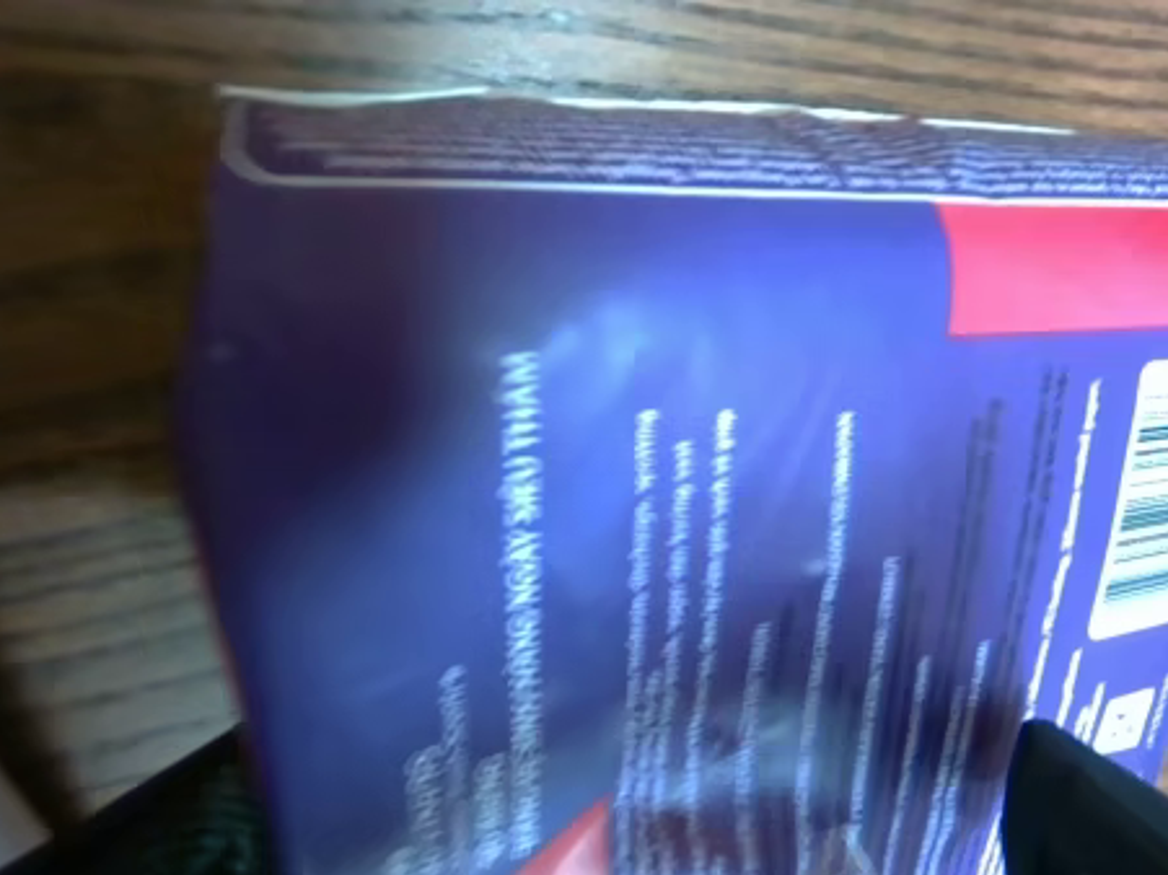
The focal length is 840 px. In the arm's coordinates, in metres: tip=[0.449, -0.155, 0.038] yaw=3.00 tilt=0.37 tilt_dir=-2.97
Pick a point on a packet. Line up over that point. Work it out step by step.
Packet: at (723, 410)
Where the gripper would land: (628, 766)
Gap right in the picture ≈ 0.004 m
Gap up in the picture ≈ 0.045 m
Picture right, in the arm's axes = (cos(yaw), sin(yaw)) = (cos(3.00), sin(3.00)) = (-0.990, 0.141)
Picture up, in the arm's axes = (-sin(yaw), cos(yaw)) = (-0.141, -0.990)
Move = gap right × picture right + gap up × picture up = 0.004 × (-0.990, 0.141) + 0.045 × (-0.141, -0.990) = (-0.010, -0.044) m
New position = tip + move = (0.449, -0.155) + (-0.010, -0.044) = (0.439, -0.199) m
Distance to move = √((-0.010)² + (-0.044)²) = 0.045 m
Lined up before moving (within 0.02 m)? 0.045 ≥ 0.02, so no
